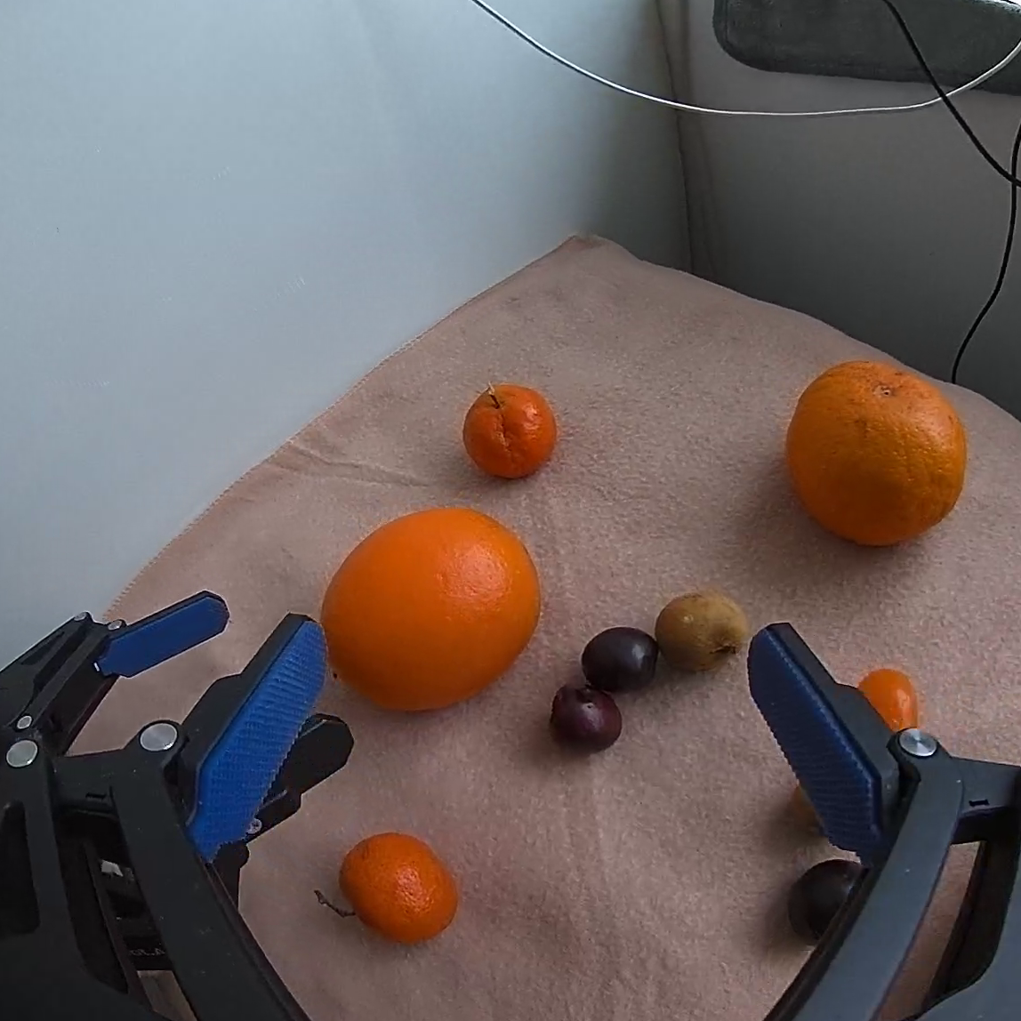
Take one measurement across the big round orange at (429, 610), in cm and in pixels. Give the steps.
Physical size ≈ 6.1 cm
Edge pixels: (386, 524), (472, 695)
Apparent size = √((472 − 386)² + (695 − 524)²) = 191 px
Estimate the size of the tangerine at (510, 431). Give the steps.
Physical size ≈ 4.0 cm
Edge pixels: (510, 384), (510, 478)
Apparent size = 478 − 384 = 94 px
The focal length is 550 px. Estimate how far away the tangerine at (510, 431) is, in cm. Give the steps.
Distance = focal length × physical size ÷ apparent size = 550 × 4.0 ÷ 94 = 23.4 cm
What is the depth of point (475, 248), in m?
0.31
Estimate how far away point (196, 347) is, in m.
0.22
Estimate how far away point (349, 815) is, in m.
0.16
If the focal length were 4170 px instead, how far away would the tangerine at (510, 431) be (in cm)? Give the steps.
Distance = focal length × physical size ÷ apparent size = 4170 × 4.0 ÷ 94 = 177.4 cm
